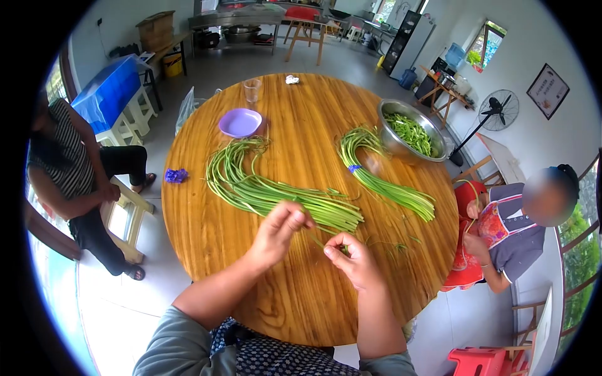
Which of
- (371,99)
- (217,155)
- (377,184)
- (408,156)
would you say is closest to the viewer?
(217,155)

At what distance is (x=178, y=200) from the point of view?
40.0 centimetres

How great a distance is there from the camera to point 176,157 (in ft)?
1.499

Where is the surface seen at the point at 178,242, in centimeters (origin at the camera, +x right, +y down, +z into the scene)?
(-32.9, 12.0, 35.3)

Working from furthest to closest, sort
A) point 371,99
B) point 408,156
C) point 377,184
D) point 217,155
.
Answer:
1. point 371,99
2. point 408,156
3. point 377,184
4. point 217,155

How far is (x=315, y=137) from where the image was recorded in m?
0.620

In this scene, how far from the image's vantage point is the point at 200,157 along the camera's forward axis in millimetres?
480

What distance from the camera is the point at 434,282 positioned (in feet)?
1.496

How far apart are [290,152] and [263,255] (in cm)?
34.9

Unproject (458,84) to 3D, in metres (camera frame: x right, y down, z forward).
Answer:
(2.266, -1.745, 2.137)

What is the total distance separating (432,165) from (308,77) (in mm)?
730

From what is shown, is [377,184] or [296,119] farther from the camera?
[296,119]

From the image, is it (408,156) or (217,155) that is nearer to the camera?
(217,155)

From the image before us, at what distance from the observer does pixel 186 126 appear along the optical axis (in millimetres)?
519

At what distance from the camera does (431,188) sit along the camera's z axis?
0.665m

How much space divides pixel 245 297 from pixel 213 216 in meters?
0.207

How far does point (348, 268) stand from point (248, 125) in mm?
512

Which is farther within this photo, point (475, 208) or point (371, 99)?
point (371, 99)

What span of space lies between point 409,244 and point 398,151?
32.4 centimetres

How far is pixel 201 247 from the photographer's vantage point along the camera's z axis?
1.197 ft

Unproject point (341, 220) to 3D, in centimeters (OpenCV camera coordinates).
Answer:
(5.6, 7.2, 47.7)

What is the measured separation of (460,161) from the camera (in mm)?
2994

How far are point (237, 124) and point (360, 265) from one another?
54.6 centimetres
